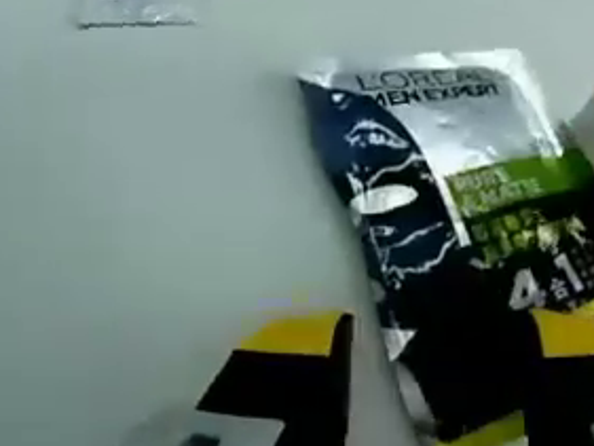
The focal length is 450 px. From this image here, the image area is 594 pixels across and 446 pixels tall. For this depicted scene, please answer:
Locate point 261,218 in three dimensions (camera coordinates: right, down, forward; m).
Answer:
(-0.012, -0.001, 0.149)

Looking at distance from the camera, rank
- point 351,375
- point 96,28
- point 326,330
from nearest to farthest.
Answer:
point 326,330 < point 351,375 < point 96,28

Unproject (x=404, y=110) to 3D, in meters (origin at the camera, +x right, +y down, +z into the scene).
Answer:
(0.042, -0.044, 0.168)

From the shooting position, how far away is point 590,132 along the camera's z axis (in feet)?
0.530

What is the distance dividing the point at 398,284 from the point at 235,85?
96 millimetres

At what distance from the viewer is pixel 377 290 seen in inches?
5.50

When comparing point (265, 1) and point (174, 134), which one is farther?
point (265, 1)

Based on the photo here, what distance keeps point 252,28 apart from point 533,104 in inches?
5.24

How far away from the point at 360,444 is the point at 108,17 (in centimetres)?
19.3

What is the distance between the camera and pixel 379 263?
0.143 metres

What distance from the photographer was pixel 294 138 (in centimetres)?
16.2

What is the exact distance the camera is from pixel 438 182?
0.155 m

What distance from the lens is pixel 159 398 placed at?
123 mm

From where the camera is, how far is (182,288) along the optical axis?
0.137 m

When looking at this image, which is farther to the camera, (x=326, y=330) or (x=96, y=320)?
(x=96, y=320)

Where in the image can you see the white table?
(26, 176)

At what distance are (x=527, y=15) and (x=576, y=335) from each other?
20.6 cm

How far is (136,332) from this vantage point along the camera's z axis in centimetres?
13.0
